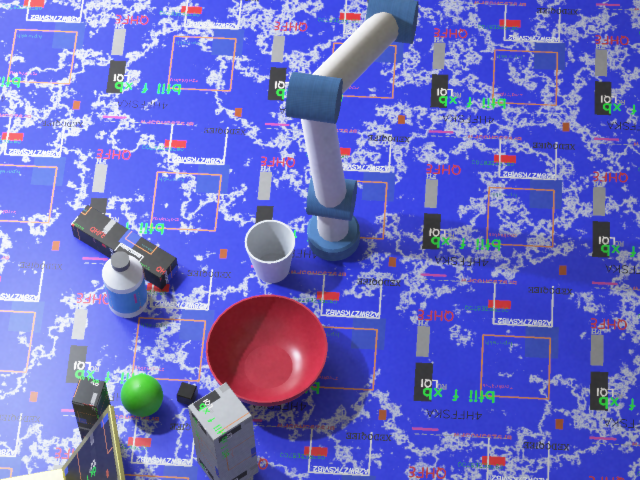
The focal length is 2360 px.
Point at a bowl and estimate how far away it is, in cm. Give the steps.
Position in the image: (267, 349)
Edges: (206, 350), (326, 350)
Size in pixels = 326 - 206 = 120 px
Real size ≈ 18.8 cm
Distance = focal length · real size / size in pixels = 2360 · 18.8 / 120 = 369.7 cm
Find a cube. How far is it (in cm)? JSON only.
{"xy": [187, 393], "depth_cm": 369.7}
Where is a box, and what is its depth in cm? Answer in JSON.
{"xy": [223, 436], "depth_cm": 347.5}
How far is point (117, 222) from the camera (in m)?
3.841
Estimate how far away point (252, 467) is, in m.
3.626
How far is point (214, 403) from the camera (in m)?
3.494
